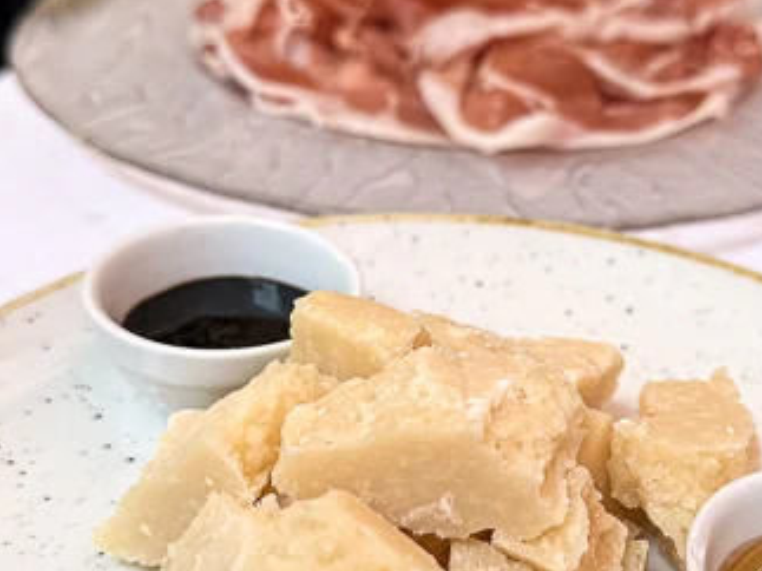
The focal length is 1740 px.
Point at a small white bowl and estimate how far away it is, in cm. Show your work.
Pixel: (206, 263)
Endpoints: (100, 338), (338, 246)
Span in pixels = √((338 − 100)² + (338 − 246)²) = 255 px
Actual span ≈ 5.4 cm
Distance from the camera = focal length × actual span / span in pixels = 1740 × 5.4 / 255 = 36.8 cm
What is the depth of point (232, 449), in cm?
30.5
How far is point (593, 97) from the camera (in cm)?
49.4
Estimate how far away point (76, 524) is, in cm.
32.9
